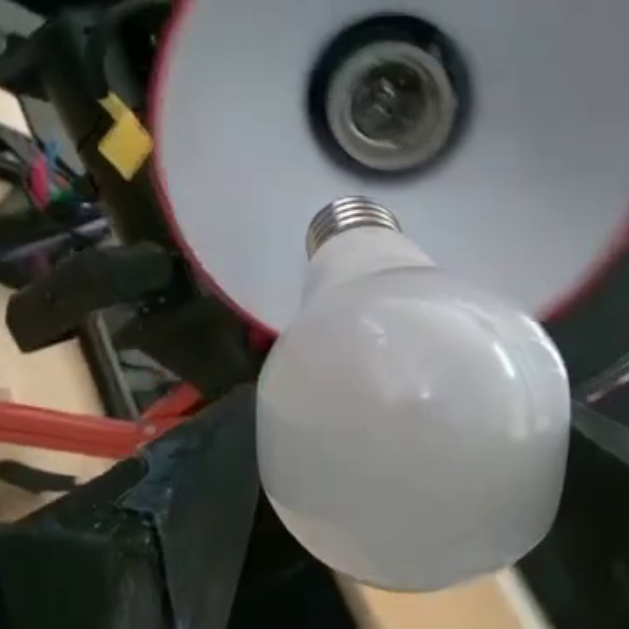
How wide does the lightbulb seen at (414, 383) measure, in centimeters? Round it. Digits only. 5
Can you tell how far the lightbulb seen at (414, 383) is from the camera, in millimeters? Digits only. 89
